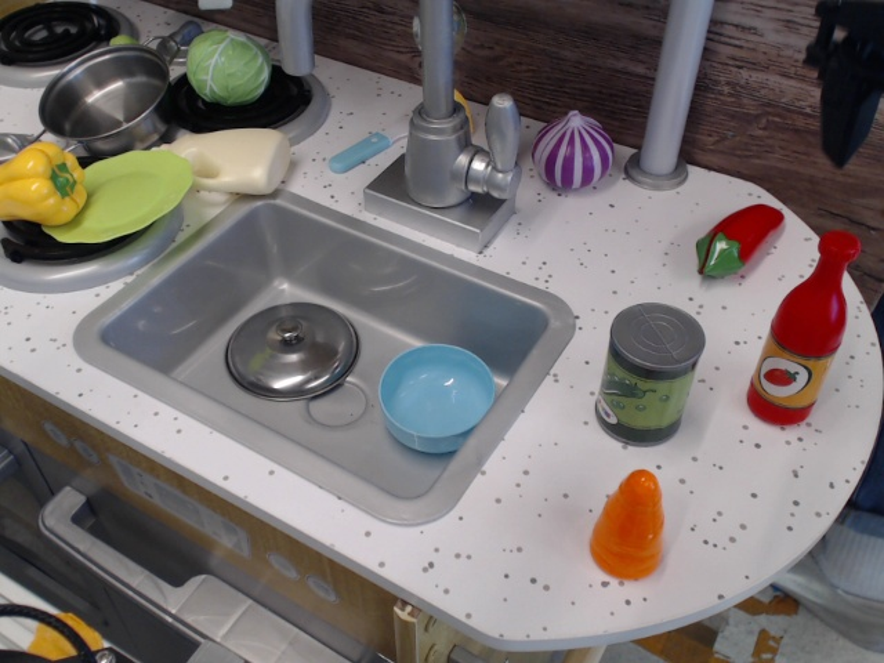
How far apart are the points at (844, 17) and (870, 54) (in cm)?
2.3
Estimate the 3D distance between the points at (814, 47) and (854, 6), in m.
0.022
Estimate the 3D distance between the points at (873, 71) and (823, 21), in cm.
2.9
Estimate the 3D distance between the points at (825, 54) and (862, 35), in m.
0.022
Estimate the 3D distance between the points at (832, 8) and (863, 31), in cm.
1.8
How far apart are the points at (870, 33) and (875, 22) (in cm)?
0.7
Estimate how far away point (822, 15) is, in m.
0.339
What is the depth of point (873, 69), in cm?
34.1
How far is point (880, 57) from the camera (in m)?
0.345
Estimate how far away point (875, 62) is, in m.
0.343
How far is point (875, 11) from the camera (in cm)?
33.4
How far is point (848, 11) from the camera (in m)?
0.337
